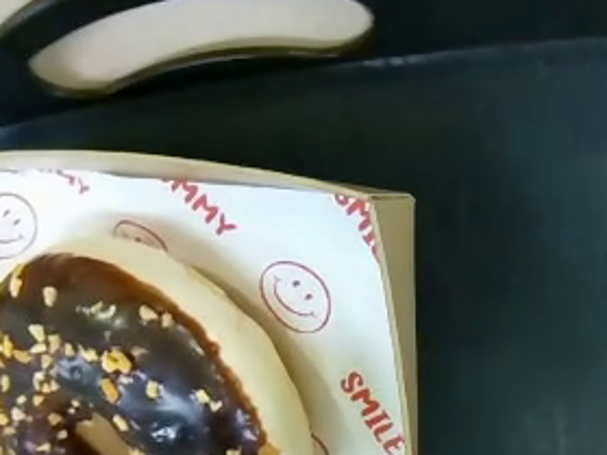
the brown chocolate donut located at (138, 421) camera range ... 15.3 centimeters
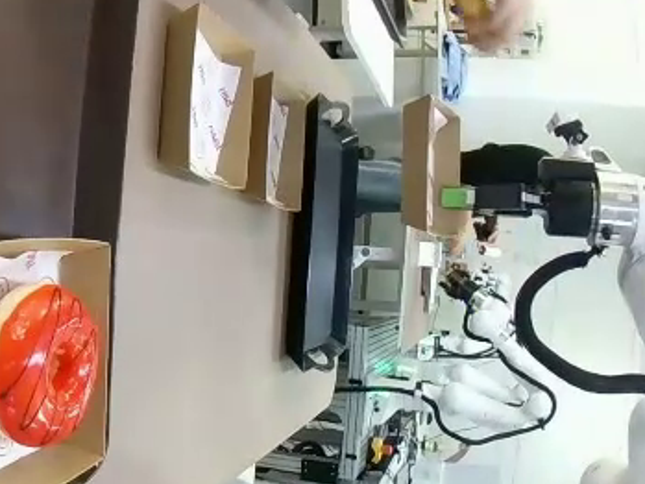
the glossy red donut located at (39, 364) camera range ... 32.3 centimeters
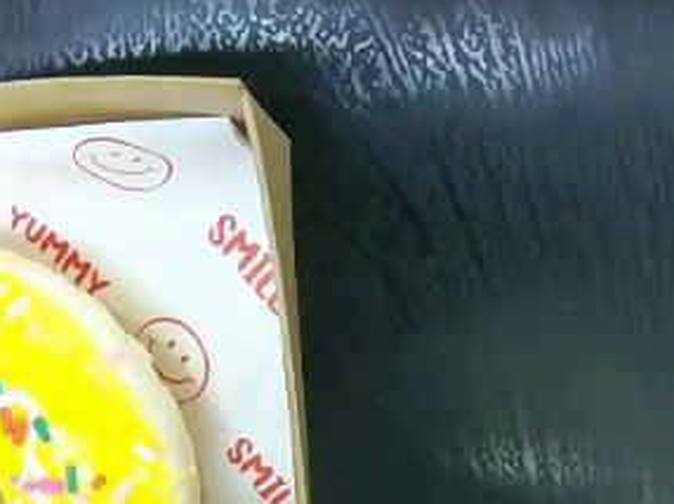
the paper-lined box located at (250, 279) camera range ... 14.1 centimeters
